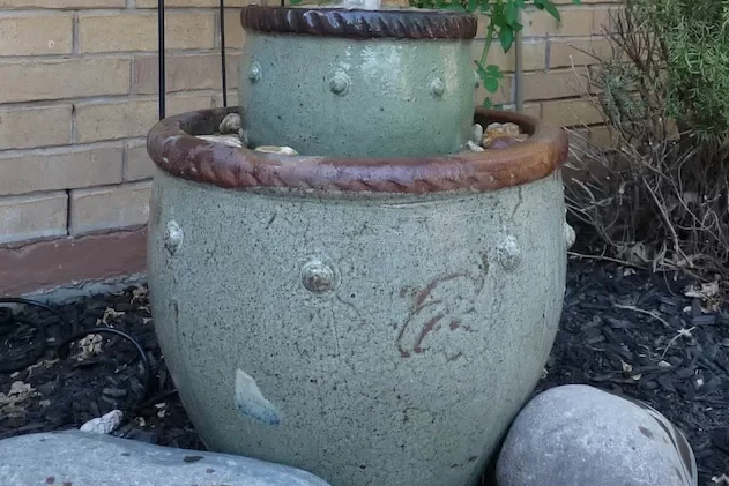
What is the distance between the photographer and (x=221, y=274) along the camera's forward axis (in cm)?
169

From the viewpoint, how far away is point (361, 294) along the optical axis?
163 centimetres

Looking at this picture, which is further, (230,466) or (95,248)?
(95,248)

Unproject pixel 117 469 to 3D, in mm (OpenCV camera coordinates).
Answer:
(-426, 391, 1647)

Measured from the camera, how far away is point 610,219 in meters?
3.42

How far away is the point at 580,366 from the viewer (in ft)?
8.77

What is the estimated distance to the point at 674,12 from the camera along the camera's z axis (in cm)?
269

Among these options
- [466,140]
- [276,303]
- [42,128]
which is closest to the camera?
[276,303]

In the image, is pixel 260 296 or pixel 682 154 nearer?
pixel 260 296

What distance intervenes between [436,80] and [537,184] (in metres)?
0.28

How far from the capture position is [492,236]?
1698 millimetres

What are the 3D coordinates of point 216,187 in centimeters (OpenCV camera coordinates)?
(-26, -10, 168)

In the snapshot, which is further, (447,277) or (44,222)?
(44,222)

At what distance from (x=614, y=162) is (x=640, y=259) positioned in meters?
0.37

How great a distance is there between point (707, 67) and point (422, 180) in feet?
4.44

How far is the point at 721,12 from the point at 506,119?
2.69 ft

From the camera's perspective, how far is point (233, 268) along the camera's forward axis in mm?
1673

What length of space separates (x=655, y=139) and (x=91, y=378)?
1942mm

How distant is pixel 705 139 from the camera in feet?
9.07

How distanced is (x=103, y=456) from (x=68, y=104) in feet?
4.81

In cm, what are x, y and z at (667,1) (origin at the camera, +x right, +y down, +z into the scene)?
(87, -69, 269)

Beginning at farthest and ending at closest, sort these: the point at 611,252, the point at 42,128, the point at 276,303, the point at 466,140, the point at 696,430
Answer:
the point at 611,252, the point at 42,128, the point at 696,430, the point at 466,140, the point at 276,303

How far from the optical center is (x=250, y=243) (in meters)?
1.65
